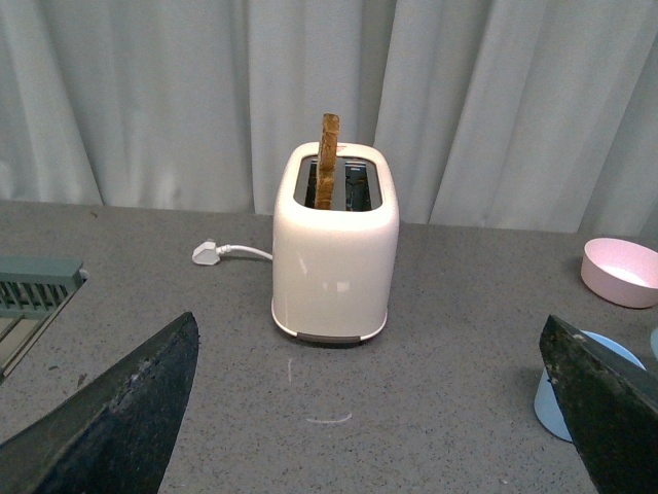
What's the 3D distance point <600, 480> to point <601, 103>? 67.4 cm
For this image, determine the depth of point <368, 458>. 36.4 cm
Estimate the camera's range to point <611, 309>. 55.6 cm
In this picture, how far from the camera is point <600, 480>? 8.1 cm
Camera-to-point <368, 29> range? 57.6 cm
